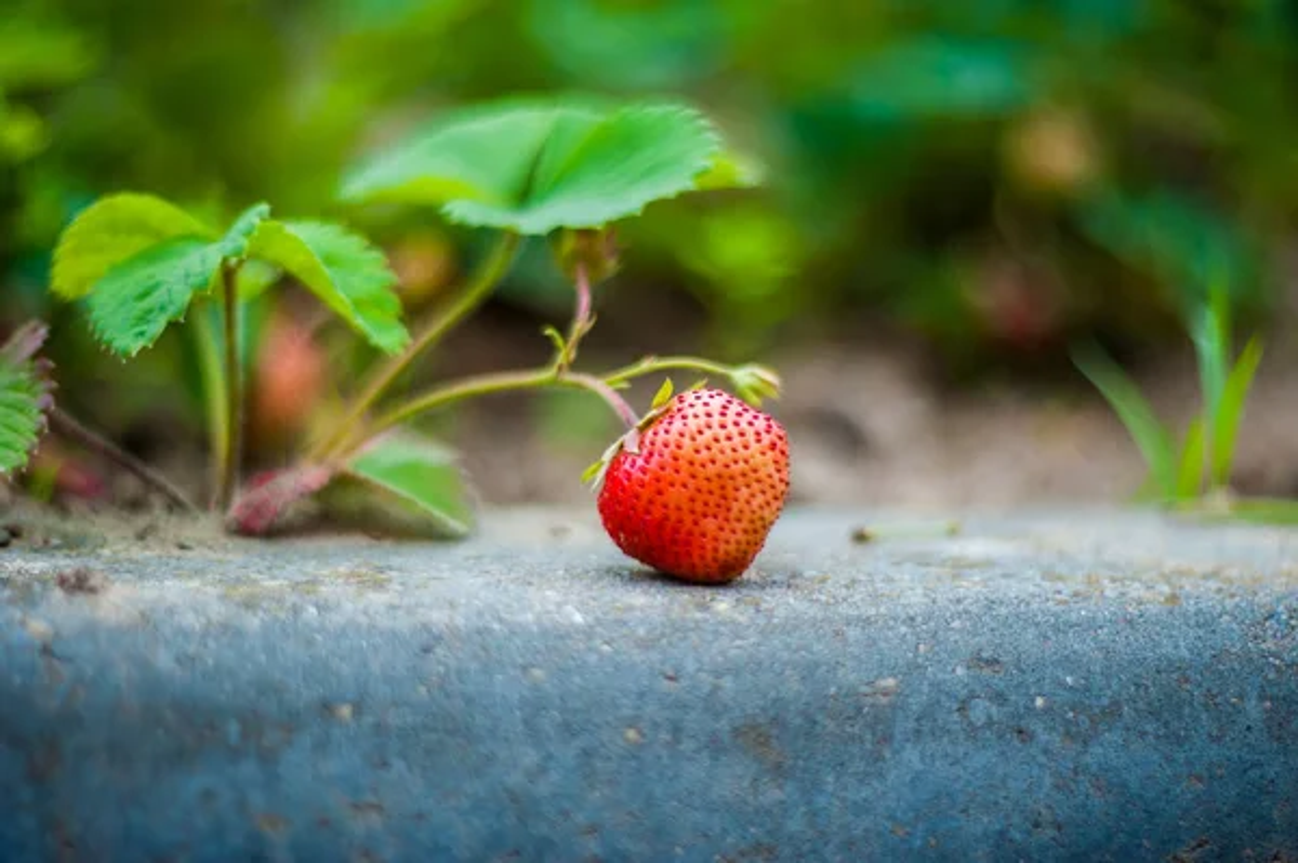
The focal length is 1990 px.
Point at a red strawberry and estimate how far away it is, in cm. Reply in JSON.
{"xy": [697, 487], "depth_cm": 28.9}
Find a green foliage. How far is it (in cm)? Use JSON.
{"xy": [546, 165], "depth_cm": 33.6}
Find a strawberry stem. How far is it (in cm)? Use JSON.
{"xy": [500, 388], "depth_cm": 31.7}
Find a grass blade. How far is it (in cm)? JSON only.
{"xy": [1212, 360], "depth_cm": 42.1}
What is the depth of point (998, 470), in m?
0.565
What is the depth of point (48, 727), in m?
0.254
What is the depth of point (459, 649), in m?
0.265
